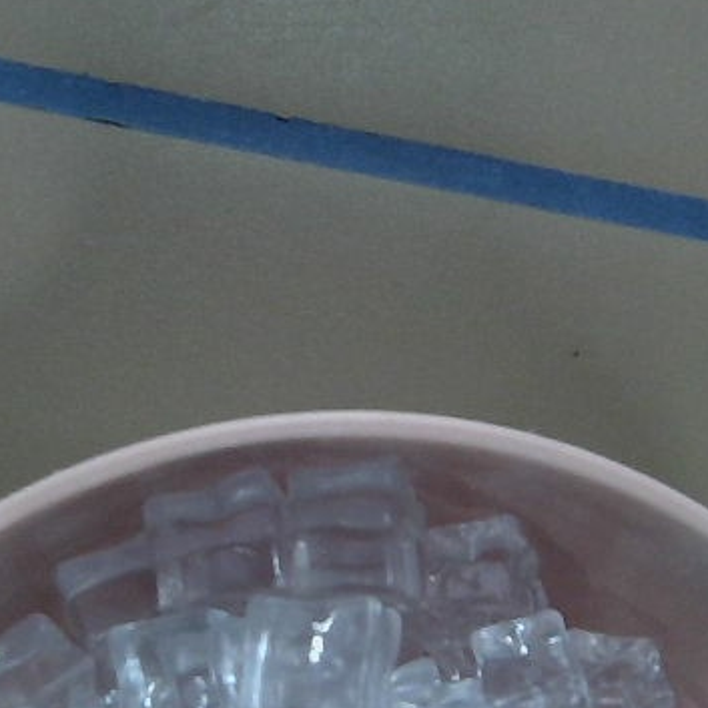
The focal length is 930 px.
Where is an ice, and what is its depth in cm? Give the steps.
Pixel: (319, 656)
Opposite edges: (242, 657), (391, 664)
Size in pixels = sqrt((391 - 242)^2 + (664 - 657)^2) = 149 px
True size ≈ 2.7 cm
Distance = focal length * true size / size in pixels = 930 * 2.7 / 149 = 16.9 cm
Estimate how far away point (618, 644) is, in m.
0.18
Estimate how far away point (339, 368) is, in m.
0.23
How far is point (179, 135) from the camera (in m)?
0.22
